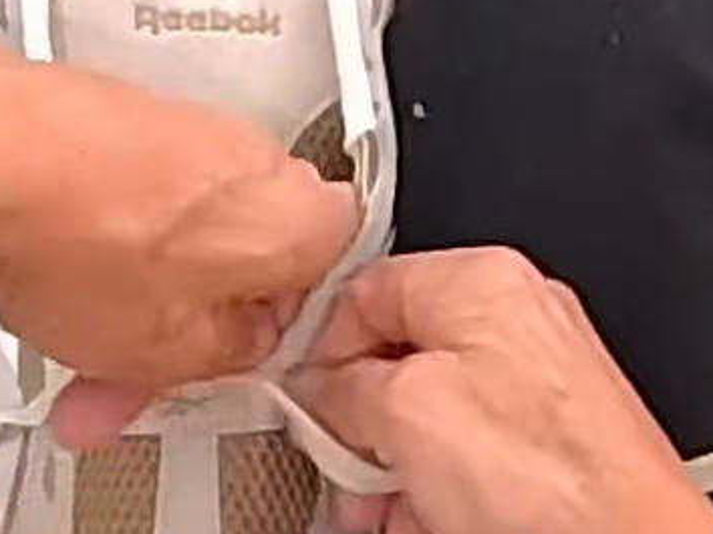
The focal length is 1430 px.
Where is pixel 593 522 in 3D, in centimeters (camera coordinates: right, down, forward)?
(4.6, 5.0, 27.5)

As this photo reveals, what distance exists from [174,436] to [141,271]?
3.26 inches

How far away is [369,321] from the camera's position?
331 mm

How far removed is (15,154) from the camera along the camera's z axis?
0.25 meters

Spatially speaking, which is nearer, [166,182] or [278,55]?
[166,182]

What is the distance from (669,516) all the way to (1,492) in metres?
0.18

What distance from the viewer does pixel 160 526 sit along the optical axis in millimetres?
336

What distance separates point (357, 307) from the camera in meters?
0.33

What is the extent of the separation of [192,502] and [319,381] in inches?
1.62

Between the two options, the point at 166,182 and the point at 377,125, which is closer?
the point at 166,182

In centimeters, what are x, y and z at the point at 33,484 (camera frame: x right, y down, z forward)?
(-8.1, 5.5, 36.4)

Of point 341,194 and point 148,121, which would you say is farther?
point 341,194

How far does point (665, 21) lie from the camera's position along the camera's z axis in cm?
34.1

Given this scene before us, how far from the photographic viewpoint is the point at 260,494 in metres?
0.34

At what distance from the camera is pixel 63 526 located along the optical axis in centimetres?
35.5

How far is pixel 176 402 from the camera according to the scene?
0.34 m

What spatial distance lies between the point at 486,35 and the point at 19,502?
167 mm

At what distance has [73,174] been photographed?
25.8 cm

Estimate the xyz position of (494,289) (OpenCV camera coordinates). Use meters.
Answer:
(0.029, 0.005, 0.303)

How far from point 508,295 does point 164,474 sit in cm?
9.6
